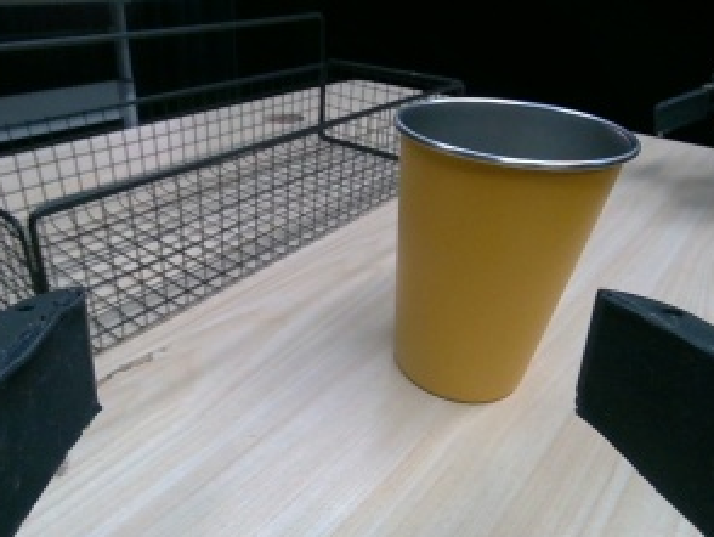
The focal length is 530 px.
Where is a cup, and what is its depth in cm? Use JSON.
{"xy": [499, 241], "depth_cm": 17.7}
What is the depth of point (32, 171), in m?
0.480
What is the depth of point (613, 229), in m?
0.377
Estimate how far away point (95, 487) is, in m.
0.190
